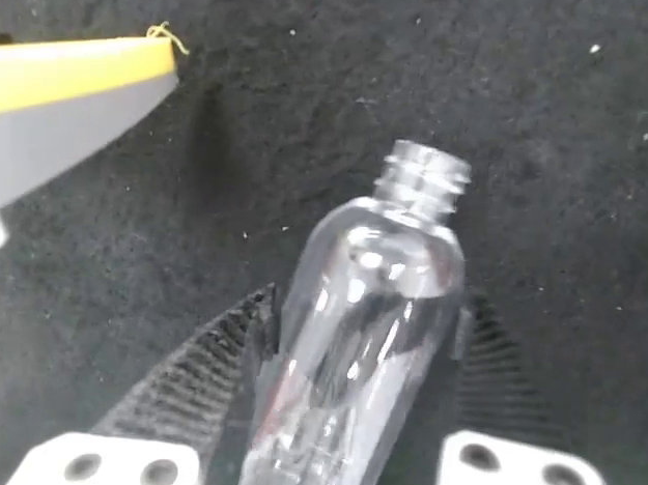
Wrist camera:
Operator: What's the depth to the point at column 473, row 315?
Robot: 11.6 cm
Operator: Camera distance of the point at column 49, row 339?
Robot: 16.7 cm
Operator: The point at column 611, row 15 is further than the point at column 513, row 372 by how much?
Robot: 2.4 cm
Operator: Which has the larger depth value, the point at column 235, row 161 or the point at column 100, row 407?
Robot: The point at column 100, row 407
